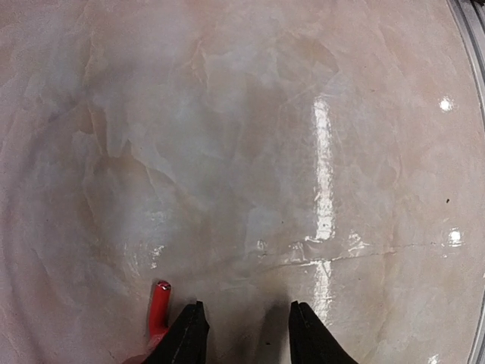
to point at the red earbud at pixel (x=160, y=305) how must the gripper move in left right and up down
3.4 cm to the left and 0.2 cm up, then it's aligned.
